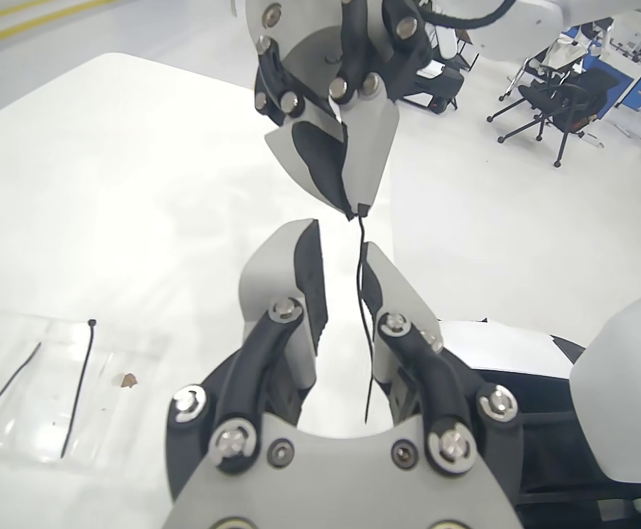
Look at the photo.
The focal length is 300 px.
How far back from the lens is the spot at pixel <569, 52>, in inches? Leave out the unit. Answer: 92.5
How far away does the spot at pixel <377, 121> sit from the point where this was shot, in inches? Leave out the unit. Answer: 4.1
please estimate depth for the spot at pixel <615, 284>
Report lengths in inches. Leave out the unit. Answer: 60.1
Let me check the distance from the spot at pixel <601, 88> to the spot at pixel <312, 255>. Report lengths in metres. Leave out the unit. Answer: 3.265
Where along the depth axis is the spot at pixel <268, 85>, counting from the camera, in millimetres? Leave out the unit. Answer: 119
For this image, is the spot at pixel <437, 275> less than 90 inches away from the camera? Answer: yes
